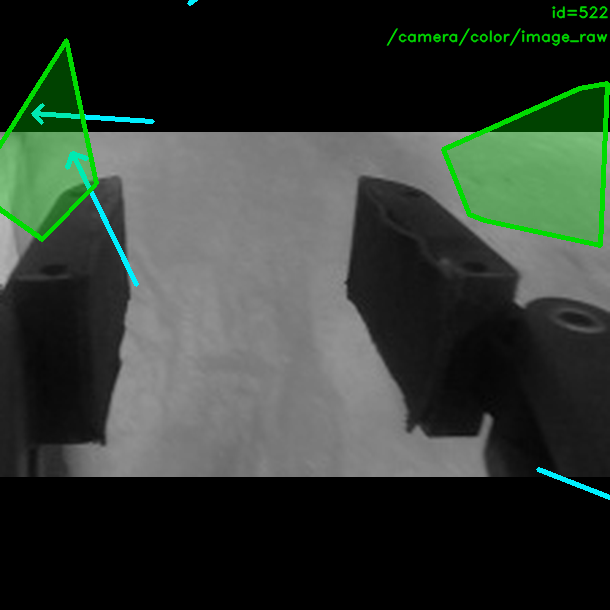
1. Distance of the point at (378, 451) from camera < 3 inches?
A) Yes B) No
B)
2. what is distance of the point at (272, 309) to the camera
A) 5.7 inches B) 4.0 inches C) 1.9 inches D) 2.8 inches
A)
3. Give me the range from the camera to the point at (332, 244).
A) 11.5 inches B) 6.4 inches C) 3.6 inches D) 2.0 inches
B)
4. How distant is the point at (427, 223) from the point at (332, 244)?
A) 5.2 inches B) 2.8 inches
B)
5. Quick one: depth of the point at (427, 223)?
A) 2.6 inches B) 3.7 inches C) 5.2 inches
B)
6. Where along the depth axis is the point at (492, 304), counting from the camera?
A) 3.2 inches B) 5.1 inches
A)
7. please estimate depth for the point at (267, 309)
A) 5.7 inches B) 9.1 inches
A)
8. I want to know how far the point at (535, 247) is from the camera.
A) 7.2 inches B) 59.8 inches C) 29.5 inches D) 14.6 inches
A)
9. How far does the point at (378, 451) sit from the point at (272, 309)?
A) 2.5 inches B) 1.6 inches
B)
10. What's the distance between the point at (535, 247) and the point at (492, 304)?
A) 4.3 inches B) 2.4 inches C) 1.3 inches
A)
